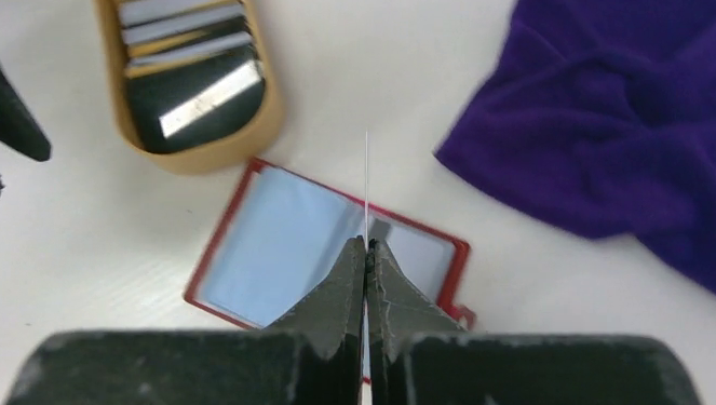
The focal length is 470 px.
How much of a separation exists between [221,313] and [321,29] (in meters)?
0.22

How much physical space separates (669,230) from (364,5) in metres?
0.26

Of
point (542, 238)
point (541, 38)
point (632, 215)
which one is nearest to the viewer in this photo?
point (632, 215)

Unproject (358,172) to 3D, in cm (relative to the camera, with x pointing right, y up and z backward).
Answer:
(0.0, 2.1, -32.1)

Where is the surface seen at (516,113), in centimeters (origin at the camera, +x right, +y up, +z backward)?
(10.4, 5.8, -30.1)

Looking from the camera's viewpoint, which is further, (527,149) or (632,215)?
(527,149)

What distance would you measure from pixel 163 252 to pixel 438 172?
0.629 ft

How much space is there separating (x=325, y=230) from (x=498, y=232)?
11.3 cm

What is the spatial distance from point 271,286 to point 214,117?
116 millimetres

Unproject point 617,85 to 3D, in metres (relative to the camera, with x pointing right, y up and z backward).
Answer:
(0.173, 0.078, -0.304)

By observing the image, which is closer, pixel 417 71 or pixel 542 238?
pixel 542 238

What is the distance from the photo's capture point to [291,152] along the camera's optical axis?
0.33m

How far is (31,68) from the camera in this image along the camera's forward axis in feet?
1.18

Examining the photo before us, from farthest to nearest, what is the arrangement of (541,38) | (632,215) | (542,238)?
(541,38) → (542,238) → (632,215)

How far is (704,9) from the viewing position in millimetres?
327

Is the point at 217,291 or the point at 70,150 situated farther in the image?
the point at 70,150

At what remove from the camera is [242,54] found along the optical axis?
310 mm

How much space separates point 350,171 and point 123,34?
18.6 cm

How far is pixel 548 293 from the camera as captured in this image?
0.29m

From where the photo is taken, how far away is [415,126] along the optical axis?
0.33 metres

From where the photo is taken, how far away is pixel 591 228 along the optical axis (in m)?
0.29

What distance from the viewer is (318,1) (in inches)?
14.23

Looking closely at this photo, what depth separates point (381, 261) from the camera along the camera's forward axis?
4.67 inches
